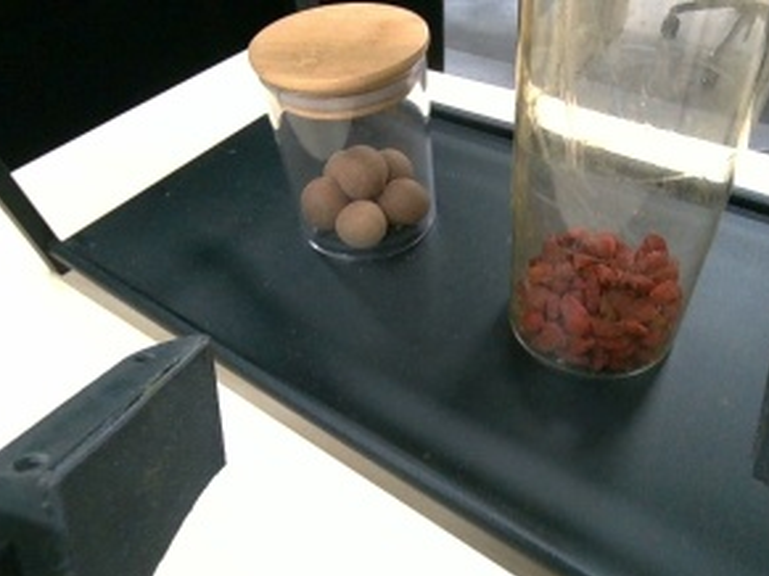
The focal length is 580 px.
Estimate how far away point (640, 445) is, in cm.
19.1
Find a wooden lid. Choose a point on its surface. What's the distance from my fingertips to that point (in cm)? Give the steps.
Where the fingertips would meet: at (478, 351), depth ≈ 11.2 cm
Wooden lid: at (336, 48), depth ≈ 20.9 cm
Ahead = object depth - fingertip depth = 20.9 - 11.2 = 9.7 cm
Right of the fingertips ≈ -4.4 cm
Down from the fingertips ≈ -10.4 cm
Distance = √(ahead² + right² + down²) = √(9.7² + (-4.4)² + (-10.4)²) = 14.9 cm
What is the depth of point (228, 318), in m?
0.242
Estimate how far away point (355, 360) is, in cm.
22.3
